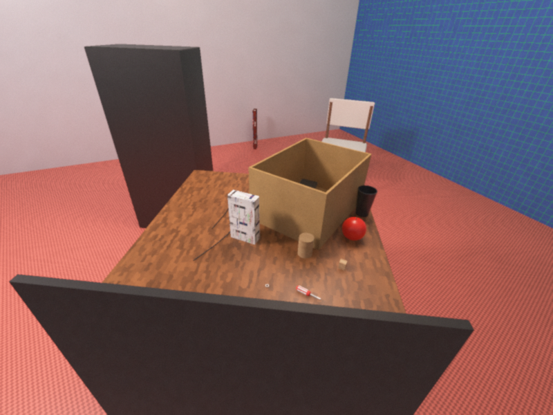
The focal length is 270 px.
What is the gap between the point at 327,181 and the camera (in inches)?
49.27

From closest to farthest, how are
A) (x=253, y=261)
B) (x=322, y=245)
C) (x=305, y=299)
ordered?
(x=305, y=299), (x=253, y=261), (x=322, y=245)

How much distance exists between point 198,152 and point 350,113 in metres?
1.563

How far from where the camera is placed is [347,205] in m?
1.042

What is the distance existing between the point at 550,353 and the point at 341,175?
4.936ft

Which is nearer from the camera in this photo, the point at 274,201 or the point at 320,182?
the point at 274,201

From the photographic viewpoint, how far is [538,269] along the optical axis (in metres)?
1.967

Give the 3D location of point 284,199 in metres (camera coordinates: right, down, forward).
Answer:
(0.027, -0.027, 0.914)

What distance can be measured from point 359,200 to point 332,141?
1838 mm

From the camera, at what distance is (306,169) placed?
4.231 feet

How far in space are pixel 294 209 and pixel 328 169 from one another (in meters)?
0.398

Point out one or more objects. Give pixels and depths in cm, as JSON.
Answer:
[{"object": "box", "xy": [244, 216], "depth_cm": 89.4}, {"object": "cup", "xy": [365, 200], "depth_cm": 104.7}, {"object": "cylinder", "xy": [305, 245], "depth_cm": 86.1}]

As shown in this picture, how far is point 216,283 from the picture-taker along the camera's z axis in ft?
2.606

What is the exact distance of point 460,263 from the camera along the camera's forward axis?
199.8 centimetres

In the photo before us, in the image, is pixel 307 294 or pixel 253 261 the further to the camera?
pixel 253 261

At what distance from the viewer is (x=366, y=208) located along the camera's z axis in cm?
106.9

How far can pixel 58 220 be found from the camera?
228.9 centimetres

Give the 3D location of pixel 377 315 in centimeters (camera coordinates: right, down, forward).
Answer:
(18.4, 19.6, 49.4)
